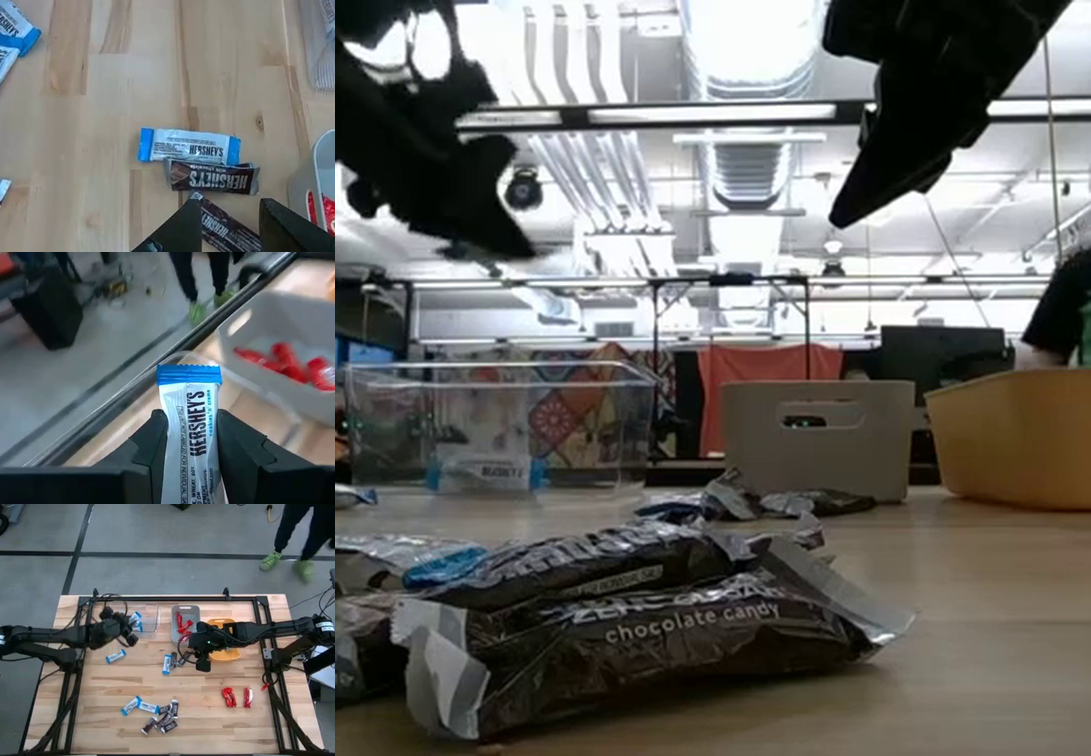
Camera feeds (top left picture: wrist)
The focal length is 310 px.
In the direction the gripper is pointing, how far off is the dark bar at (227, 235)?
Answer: 0.128 metres
